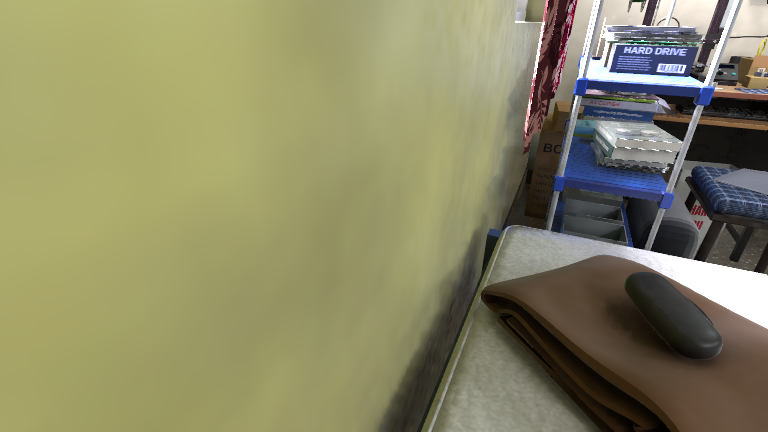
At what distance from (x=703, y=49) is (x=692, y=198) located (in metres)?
0.78

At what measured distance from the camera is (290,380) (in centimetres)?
33.2

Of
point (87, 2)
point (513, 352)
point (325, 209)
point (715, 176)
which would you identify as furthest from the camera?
point (715, 176)

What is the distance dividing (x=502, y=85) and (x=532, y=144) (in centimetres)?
168.1

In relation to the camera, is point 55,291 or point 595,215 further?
point 595,215

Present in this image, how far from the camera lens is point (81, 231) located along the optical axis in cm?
15.7

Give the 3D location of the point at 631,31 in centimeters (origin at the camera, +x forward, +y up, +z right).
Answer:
(115.7, 54.2, 72.7)

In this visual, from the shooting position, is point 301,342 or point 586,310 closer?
point 301,342

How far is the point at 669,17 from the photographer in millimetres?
1527

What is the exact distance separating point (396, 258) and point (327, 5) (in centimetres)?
32.7

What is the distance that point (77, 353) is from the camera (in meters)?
0.17

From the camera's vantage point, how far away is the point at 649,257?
0.91 meters

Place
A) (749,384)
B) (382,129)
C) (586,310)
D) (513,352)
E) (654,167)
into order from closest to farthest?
(382,129), (749,384), (586,310), (513,352), (654,167)

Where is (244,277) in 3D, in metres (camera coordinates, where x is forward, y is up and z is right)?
(0.252, -0.039, -0.089)

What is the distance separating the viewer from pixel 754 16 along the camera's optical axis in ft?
6.30

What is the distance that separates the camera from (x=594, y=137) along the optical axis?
52.89 inches

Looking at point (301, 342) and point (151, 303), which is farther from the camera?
point (301, 342)

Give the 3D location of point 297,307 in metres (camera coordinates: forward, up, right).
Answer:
(0.319, -0.074, -0.070)

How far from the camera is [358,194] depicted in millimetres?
380

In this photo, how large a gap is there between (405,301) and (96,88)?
510 mm

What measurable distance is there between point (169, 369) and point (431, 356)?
756 millimetres

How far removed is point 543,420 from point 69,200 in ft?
1.89

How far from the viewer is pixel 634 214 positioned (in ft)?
4.96
